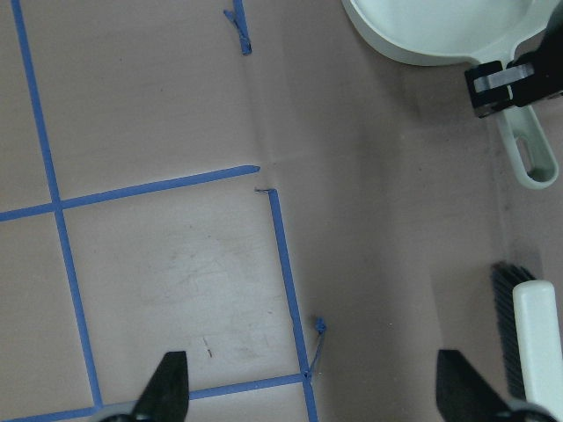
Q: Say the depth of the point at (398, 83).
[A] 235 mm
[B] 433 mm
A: [B] 433 mm
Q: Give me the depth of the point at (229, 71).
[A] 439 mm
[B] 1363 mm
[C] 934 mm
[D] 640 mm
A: [A] 439 mm
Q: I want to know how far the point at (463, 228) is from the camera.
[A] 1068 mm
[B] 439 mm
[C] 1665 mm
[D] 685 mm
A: [B] 439 mm
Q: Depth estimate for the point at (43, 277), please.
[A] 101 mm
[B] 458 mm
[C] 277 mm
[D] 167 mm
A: [B] 458 mm
